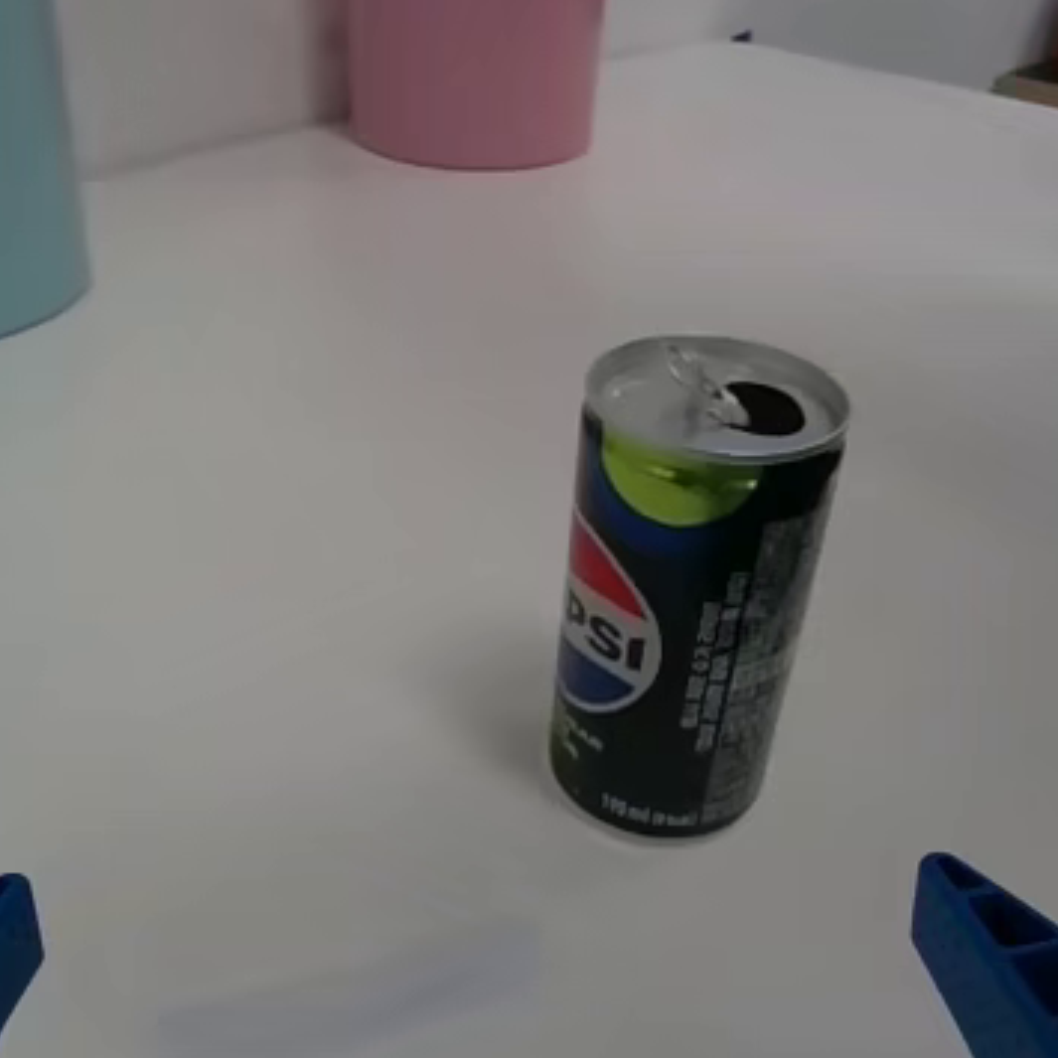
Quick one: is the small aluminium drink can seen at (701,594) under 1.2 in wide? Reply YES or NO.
NO

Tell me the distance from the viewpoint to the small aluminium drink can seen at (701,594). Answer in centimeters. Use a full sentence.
Relative to the camera, the small aluminium drink can seen at (701,594) sits at a depth of 23.0 cm.

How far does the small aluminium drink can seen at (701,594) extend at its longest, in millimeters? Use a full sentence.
The span of the small aluminium drink can seen at (701,594) along its longest direction is 114 mm.

